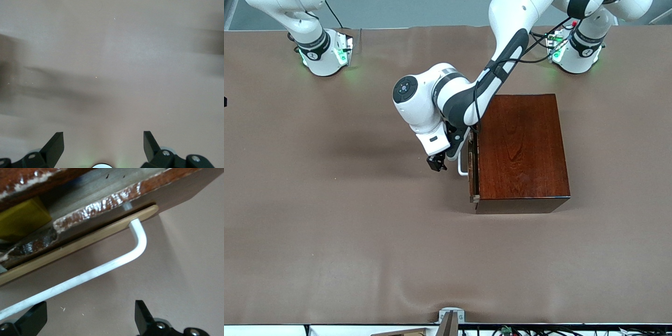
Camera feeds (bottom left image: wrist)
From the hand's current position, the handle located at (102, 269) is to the right.
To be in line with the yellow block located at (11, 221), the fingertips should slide 5.2 centimetres to the left.
